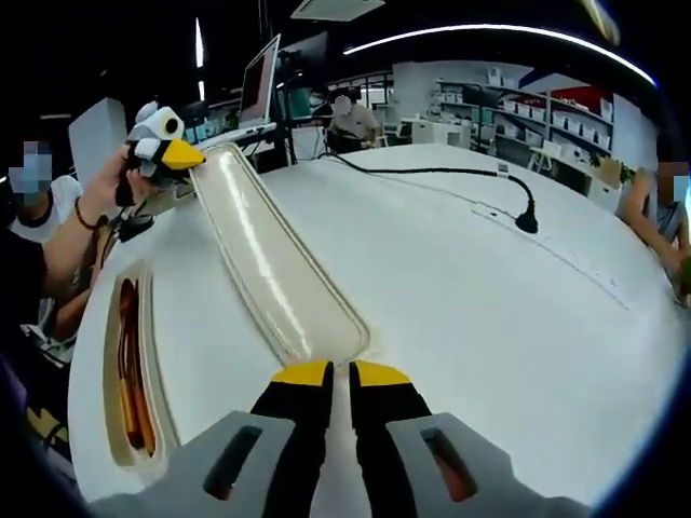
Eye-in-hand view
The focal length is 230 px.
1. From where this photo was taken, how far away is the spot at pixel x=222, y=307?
~17.2 cm
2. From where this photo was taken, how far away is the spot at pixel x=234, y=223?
~17.0 cm
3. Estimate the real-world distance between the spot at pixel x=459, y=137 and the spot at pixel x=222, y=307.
~387.9 cm
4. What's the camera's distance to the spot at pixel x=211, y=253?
~24.2 cm
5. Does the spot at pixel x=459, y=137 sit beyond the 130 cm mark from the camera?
yes
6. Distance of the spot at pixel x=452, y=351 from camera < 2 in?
no
